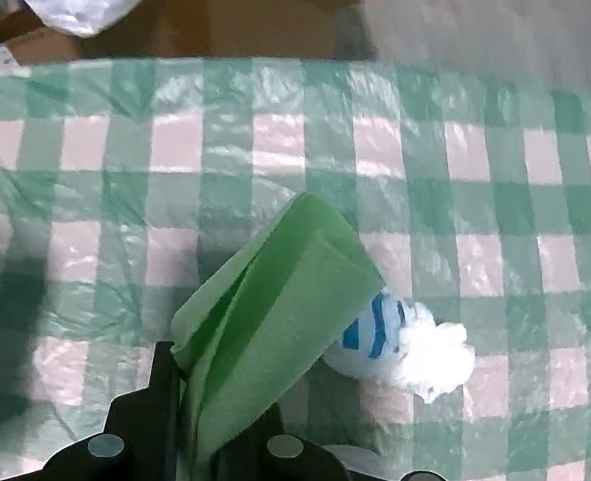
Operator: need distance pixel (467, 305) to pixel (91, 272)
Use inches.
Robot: 8.3 in.
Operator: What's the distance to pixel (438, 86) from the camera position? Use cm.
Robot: 27.5 cm.
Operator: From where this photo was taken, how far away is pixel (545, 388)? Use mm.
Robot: 235 mm.
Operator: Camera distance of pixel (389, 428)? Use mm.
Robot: 225 mm.
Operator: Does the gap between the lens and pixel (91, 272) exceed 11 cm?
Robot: Yes.
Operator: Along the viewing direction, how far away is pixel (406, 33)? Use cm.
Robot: 81.2 cm.
